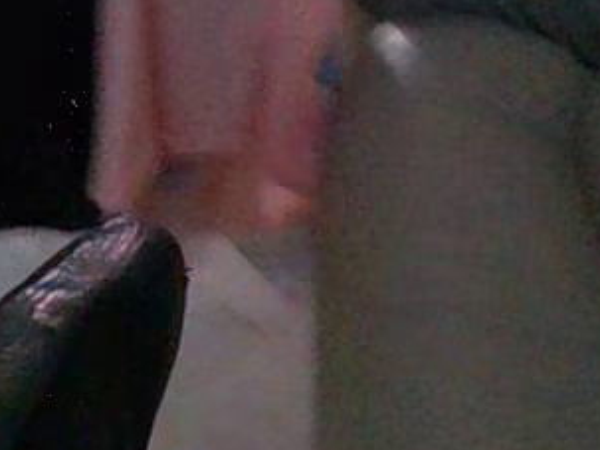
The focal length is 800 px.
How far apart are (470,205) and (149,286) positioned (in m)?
0.528

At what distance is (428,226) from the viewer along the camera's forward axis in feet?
1.901

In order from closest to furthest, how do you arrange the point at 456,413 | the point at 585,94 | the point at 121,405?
1. the point at 121,405
2. the point at 456,413
3. the point at 585,94

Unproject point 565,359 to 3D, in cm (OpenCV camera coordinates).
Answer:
(16.6, 8.4, 48.9)

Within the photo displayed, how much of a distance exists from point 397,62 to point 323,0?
0.148m

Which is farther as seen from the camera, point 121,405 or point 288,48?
point 288,48

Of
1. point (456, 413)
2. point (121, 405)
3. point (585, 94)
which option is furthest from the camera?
point (585, 94)

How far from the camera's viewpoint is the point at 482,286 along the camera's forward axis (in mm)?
532

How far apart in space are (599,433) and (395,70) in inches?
15.97

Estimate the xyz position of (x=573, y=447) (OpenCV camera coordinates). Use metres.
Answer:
(0.153, 0.124, 0.436)

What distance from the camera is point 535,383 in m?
0.469

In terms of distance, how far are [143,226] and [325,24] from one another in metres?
0.796

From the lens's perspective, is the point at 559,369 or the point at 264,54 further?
the point at 264,54

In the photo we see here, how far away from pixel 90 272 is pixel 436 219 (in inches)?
20.32

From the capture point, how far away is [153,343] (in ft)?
0.307

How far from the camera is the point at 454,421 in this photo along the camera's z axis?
445 millimetres

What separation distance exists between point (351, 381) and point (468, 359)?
75 mm

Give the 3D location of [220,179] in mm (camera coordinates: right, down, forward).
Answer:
(-86, -51, 904)

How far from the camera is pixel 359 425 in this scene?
470mm

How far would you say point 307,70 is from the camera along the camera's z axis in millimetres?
877

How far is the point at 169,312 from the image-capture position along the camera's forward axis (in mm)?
99

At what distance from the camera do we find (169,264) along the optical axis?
98mm

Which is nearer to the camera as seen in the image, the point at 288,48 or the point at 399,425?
the point at 399,425
